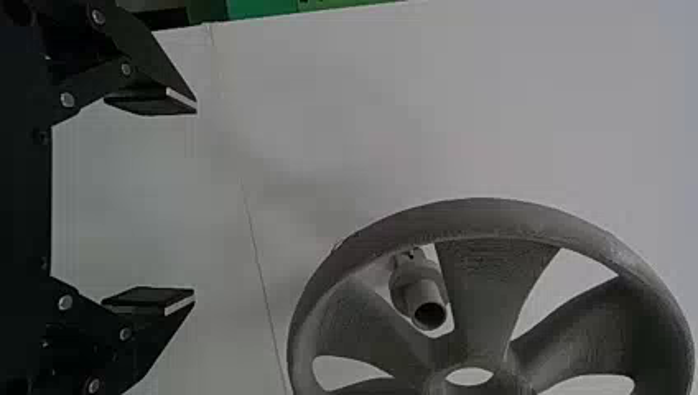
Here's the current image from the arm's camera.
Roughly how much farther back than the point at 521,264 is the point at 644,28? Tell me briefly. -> 15.7 centimeters more distance.
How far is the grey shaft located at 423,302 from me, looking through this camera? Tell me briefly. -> I'd estimate 38.0 centimeters.
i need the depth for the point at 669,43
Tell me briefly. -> That's 40.3 centimeters.
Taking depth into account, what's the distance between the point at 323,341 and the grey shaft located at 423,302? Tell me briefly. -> Roughly 13.1 centimeters.
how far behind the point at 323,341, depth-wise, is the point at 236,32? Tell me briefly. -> 8.8 centimeters farther.
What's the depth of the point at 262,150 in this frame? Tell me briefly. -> Roughly 42.5 centimeters from the viewpoint.
